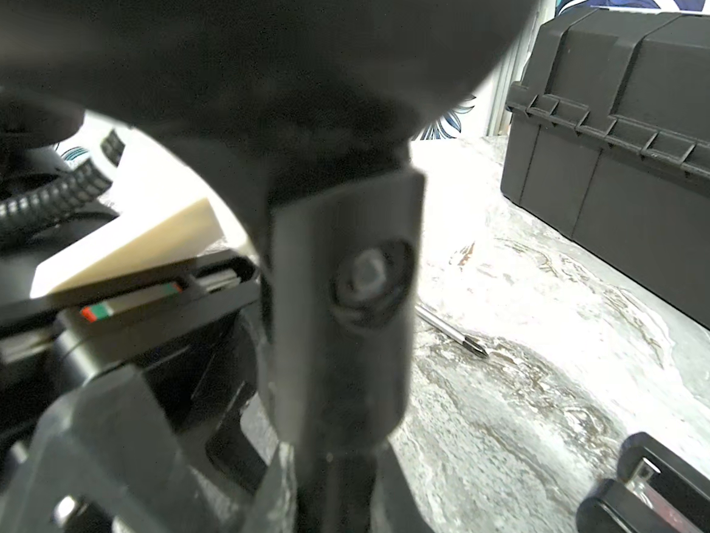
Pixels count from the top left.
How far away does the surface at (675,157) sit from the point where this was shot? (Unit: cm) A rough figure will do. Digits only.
29
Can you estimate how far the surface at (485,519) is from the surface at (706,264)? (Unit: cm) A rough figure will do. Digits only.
24
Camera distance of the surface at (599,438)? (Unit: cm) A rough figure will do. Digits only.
23
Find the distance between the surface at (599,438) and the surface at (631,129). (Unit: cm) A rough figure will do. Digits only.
22
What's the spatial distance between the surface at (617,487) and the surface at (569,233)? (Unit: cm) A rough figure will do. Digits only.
27
